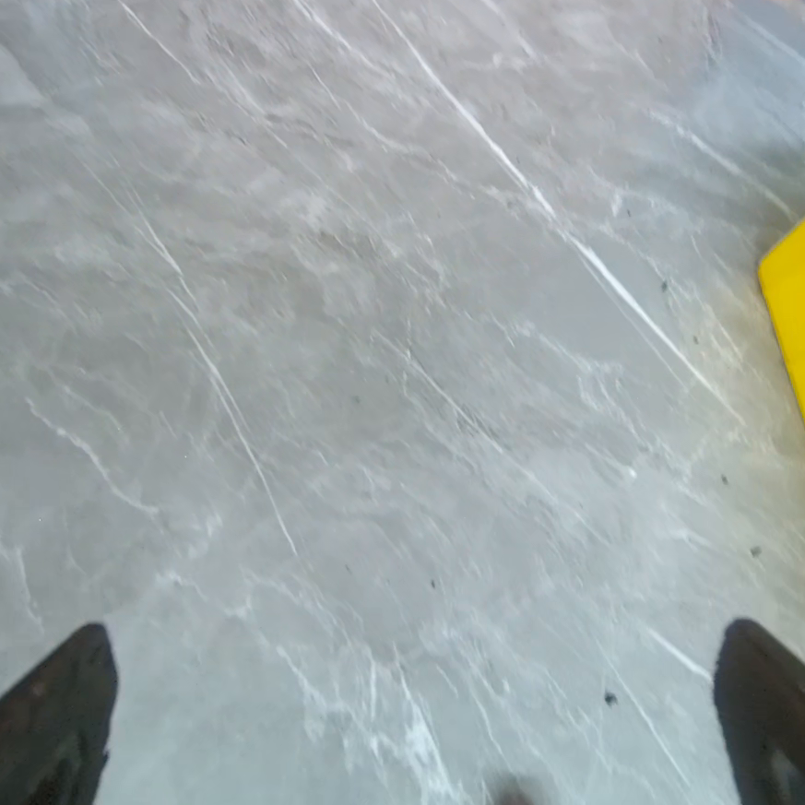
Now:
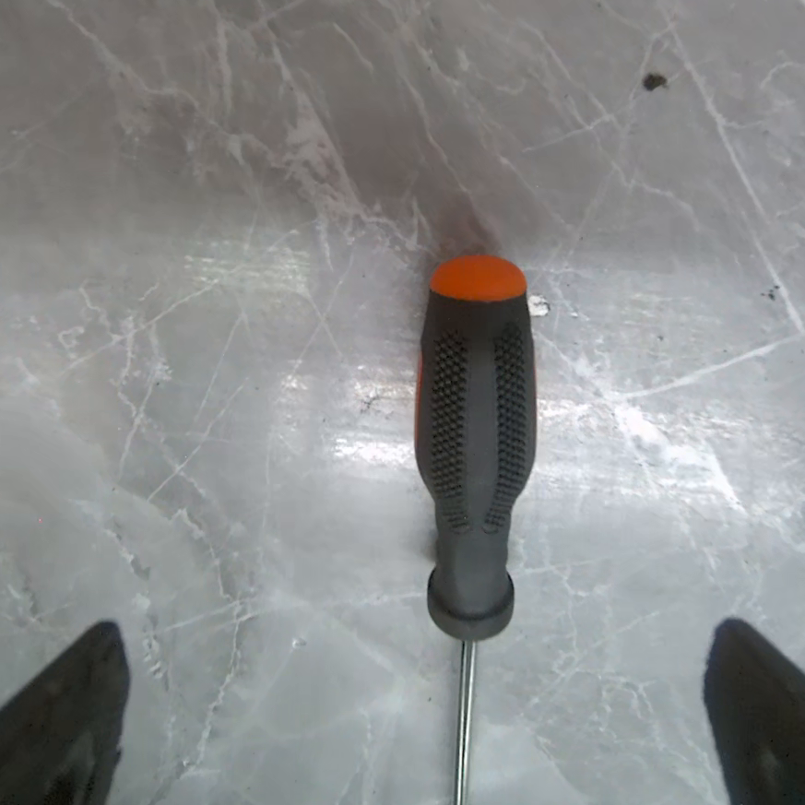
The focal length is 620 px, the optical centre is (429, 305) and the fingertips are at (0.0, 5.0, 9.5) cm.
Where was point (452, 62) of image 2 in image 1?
[500, 687]
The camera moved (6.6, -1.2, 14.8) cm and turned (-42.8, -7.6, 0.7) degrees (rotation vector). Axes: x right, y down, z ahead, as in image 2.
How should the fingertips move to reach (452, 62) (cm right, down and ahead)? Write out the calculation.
In image 1: (500, 687)
Lens distortion: small
With the camera's turn undone = (500, 687) rotated by (42.8, 7.6, -0.7) degrees = (575, 183)
Parallax in x = 575 − 452 = 123 px
Pixels from centre = 575 − 429 = 146 px
Depth = (focal length × move right − pixels from centre × move ahead) ÷ parallax = (620 × 6.6 − 146 × 14.8) ÷ 123 = (4092 − 2160.8) ÷ 123 = 1931.2 ÷ 123 = 15.7 cm
Right of the camera ≈ 0.6 cm
Down from the camera ≈ -5.8 cm
Offset = (right, down, depth) − fingertips = (0.6, -5.8, 15.7) − (0.0, 5.0, 9.5) = (0.6, -10.8, 6.2) cm
Is that point where the fingertips would close? no
